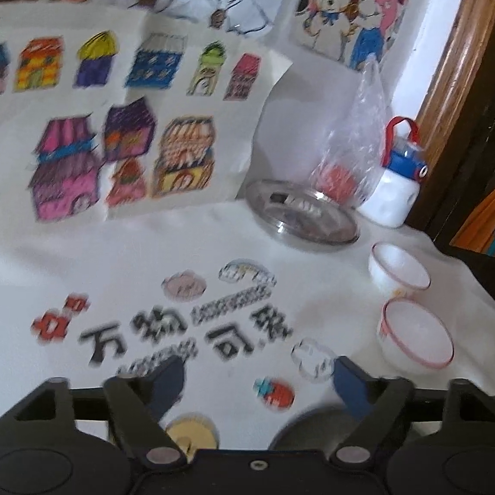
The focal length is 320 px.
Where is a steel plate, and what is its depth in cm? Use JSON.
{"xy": [301, 217], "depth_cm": 44.4}
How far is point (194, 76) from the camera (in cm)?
28.9
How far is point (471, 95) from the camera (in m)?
0.450
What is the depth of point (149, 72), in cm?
25.3
